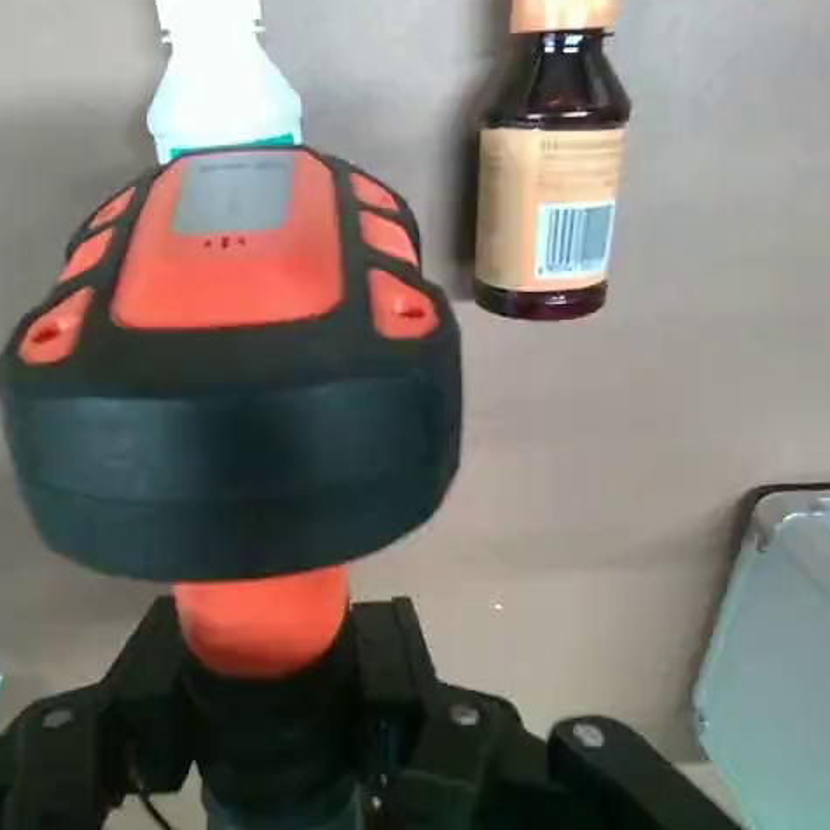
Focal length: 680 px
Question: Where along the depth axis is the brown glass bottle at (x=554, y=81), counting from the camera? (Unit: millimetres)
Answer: approximately 191 mm

